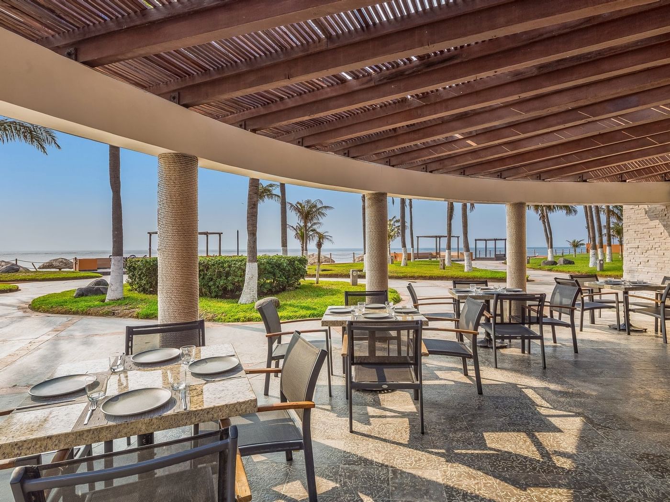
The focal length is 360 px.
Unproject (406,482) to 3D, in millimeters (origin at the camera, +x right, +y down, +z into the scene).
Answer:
(426, 1381, 2164)

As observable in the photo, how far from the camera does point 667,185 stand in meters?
7.41

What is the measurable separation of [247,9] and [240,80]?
1008mm

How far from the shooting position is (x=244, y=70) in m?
3.08

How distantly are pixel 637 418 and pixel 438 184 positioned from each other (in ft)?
15.4

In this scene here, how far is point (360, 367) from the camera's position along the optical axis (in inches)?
121

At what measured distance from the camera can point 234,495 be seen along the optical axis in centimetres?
120

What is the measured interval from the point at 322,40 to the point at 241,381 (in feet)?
8.13

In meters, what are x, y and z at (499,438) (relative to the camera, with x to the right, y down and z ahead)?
(1.20, 1.37, 2.65)

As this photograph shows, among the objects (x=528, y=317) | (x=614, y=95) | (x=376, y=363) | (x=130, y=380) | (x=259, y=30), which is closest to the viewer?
(x=130, y=380)

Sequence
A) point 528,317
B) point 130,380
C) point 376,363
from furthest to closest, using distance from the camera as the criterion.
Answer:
point 528,317 → point 376,363 → point 130,380

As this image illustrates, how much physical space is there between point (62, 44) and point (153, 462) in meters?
3.03

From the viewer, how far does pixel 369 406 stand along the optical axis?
3244 mm

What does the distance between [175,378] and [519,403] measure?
2.91 m

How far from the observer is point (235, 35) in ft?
7.77

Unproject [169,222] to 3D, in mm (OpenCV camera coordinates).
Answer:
(-1707, -294, 3750)

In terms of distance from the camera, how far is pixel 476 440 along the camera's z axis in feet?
8.67

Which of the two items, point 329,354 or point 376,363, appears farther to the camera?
point 329,354

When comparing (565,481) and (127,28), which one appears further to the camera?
(127,28)

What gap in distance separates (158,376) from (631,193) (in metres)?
9.04

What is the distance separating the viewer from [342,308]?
3857mm

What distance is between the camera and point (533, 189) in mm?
7316

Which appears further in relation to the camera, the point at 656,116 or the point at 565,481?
the point at 656,116
